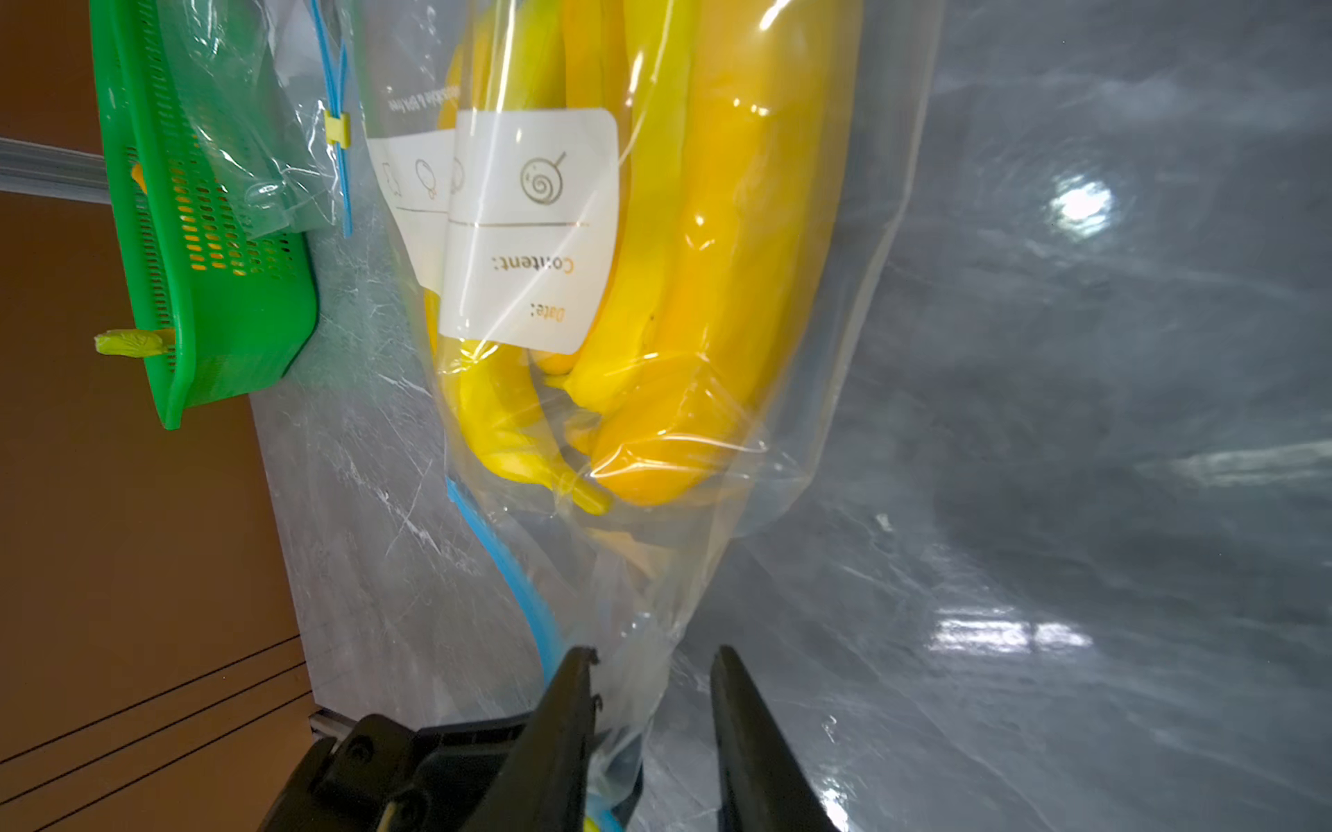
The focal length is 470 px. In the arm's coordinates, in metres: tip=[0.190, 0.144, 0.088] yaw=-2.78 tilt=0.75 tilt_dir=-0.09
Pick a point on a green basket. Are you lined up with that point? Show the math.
Green basket: at (219, 287)
Where the gripper would land if lowered straight down: (806, 540)
Error right in the image ≈ -0.438 m
Error up in the image ≈ 0.091 m
Image right, in the arm's axes = (cos(yaw), sin(yaw)) = (cos(-2.78), sin(-2.78)) = (-0.935, -0.354)
Image up, in the arm's axes = (-sin(yaw), cos(yaw)) = (0.354, -0.935)
Move = error right · image right + error up · image up = -0.438 · (-0.935, -0.354) + 0.091 · (0.354, -0.935) = (0.442, 0.070) m
Target = tip + move = (0.190, 0.144) + (0.442, 0.070) = (0.632, 0.214) m
Length of the move = √(0.442² + 0.070²) = 0.448 m
Lined up (within 0.02 m)? 0.448 ≥ 0.02, so no
